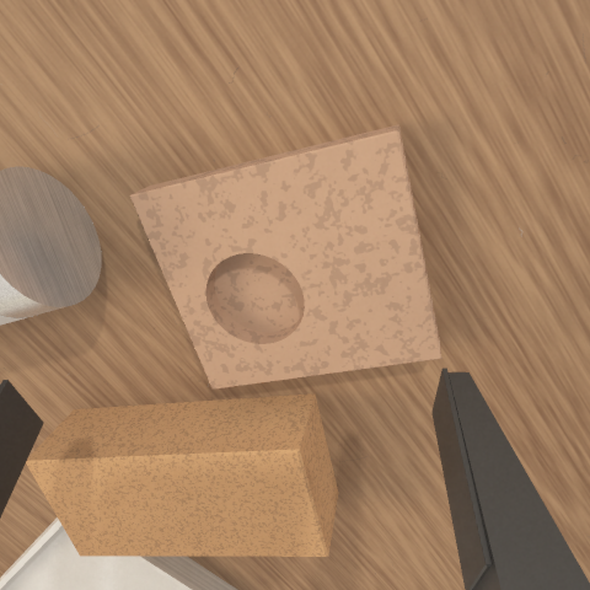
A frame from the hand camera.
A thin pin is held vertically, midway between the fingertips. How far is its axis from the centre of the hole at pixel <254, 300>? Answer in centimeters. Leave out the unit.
1.1
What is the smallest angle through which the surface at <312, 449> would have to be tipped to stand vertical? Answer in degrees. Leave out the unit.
0
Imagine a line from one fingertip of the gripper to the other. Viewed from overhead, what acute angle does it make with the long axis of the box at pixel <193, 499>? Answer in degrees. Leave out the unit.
9
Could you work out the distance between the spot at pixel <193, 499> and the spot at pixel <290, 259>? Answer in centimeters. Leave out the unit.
9.5
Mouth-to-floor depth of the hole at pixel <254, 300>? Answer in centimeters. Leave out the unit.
0.8
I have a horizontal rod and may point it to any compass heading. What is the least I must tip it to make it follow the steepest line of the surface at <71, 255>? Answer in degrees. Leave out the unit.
90
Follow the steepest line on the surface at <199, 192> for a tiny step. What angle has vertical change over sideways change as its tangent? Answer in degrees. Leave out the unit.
0
